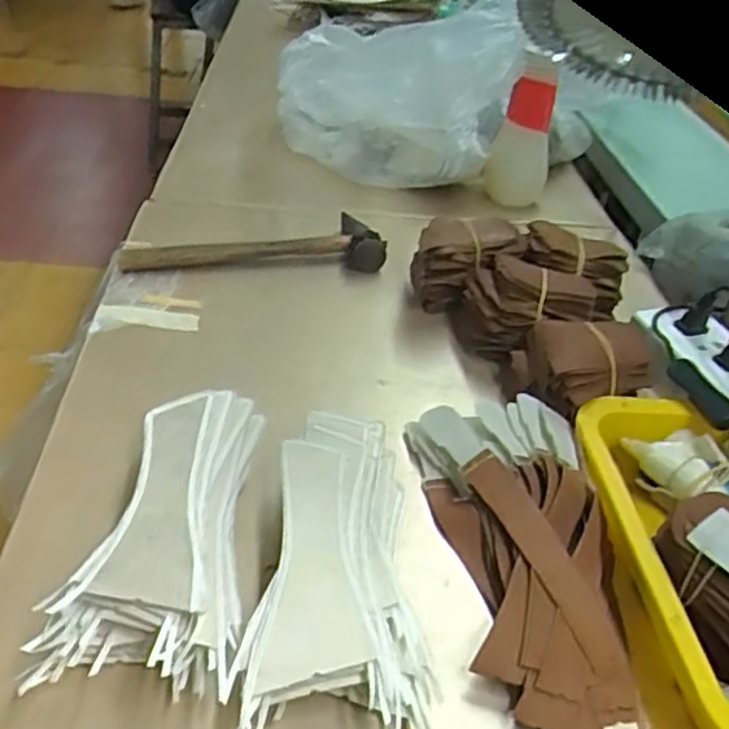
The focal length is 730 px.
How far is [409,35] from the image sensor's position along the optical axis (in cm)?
71.1

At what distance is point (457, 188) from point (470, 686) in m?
0.602

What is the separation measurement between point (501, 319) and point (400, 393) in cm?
10.1

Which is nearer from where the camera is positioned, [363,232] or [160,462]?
[160,462]

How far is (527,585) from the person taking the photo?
413 mm

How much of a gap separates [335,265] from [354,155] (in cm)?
25.1

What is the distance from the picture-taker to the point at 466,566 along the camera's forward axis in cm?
43.6

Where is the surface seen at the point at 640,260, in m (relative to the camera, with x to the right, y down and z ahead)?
(0.282, -0.107, 0.749)

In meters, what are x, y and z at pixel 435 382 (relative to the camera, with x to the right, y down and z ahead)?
(0.056, 0.014, 0.576)

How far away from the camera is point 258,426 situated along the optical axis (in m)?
0.492

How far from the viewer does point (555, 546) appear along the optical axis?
1.410ft

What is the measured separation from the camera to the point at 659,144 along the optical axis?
121.7 centimetres

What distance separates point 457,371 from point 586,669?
0.875 ft

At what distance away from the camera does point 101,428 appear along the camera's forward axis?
19.47 inches

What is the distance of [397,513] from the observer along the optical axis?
0.466 meters

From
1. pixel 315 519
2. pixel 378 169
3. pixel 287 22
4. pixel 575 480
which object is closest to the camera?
pixel 315 519

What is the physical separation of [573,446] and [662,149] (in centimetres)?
93.0

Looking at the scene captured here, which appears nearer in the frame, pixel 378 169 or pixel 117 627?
pixel 117 627

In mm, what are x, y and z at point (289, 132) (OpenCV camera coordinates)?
(-99, -307, 970)

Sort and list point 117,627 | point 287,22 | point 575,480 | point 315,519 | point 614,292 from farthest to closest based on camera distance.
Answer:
point 287,22 > point 614,292 > point 575,480 > point 315,519 > point 117,627

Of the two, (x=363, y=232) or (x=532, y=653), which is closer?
(x=532, y=653)

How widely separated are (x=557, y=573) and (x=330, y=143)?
2.084ft

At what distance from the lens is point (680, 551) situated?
0.400 metres
